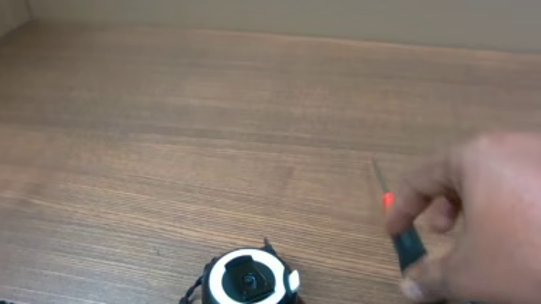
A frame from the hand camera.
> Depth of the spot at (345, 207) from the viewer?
Roughly 13.9 in
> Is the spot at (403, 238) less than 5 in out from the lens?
No
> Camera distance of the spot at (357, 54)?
Roughly 22.4 in
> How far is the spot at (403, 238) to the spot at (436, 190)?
Roughly 2.6 in
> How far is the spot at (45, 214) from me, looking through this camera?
Roughly 13.6 in
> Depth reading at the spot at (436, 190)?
Roughly 9.4 in
